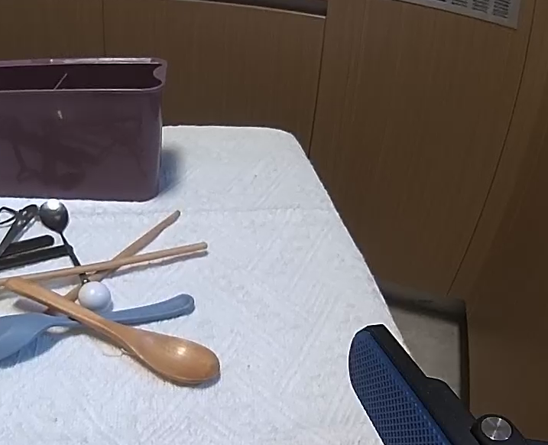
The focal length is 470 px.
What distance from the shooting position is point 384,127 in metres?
0.830

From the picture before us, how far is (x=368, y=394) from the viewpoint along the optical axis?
0.107m

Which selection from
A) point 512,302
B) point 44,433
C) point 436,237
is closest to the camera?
point 44,433

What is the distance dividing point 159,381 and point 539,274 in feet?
2.242

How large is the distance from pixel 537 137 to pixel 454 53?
0.698 feet

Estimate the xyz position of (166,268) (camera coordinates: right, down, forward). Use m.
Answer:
(-0.077, 0.034, 0.337)

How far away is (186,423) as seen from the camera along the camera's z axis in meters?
0.236

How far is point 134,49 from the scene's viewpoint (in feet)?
2.816

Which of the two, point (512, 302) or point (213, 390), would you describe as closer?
point (213, 390)

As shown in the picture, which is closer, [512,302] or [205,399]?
[205,399]

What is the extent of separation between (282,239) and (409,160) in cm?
54.3

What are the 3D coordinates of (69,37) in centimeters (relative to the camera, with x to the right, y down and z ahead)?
(-41.8, -39.5, 87.2)

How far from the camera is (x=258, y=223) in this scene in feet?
1.307

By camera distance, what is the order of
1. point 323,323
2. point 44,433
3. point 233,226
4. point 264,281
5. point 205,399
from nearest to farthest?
point 44,433, point 205,399, point 323,323, point 264,281, point 233,226

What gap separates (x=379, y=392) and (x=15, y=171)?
369 mm

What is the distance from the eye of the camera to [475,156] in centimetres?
81.3

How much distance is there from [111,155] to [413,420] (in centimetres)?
34.2

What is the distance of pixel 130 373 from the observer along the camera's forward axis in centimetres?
25.6

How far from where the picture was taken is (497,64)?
71.7 cm

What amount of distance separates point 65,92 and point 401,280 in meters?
0.836

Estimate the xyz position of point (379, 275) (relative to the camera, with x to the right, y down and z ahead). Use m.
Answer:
(0.233, 0.115, 1.010)

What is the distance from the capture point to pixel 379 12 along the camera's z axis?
72.3cm

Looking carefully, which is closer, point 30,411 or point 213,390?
point 30,411
